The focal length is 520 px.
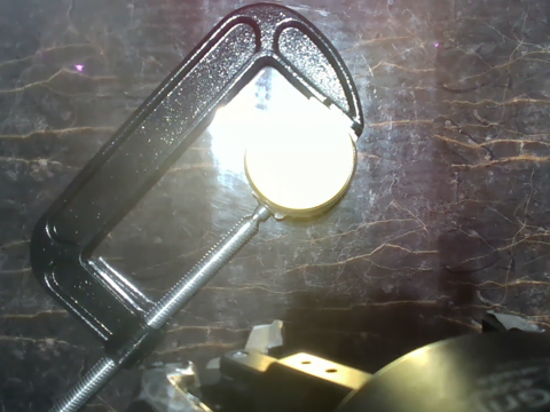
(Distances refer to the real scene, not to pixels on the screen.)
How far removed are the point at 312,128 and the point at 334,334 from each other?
182 millimetres

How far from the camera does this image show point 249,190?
0.42 meters

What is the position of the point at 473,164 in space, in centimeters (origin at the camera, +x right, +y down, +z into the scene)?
(16.1, -3.4, 41.8)

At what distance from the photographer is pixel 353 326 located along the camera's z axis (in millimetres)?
424

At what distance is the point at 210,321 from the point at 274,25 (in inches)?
9.59

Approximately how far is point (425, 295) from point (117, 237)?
257mm

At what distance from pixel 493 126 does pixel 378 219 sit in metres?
0.12

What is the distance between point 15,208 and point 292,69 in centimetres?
25.3

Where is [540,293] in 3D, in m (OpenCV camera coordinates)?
(0.216, 0.071, 0.418)

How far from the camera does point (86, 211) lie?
0.42 meters

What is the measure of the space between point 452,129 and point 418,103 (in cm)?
3.4

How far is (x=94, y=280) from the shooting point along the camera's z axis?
0.42 metres

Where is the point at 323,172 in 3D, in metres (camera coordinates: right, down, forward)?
(0.031, -0.022, 0.334)

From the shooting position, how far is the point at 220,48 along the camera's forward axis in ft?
1.36

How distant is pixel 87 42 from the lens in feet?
1.40

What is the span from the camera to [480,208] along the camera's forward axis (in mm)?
419

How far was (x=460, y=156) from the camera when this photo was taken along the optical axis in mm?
418

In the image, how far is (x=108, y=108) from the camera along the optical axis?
42.8 cm
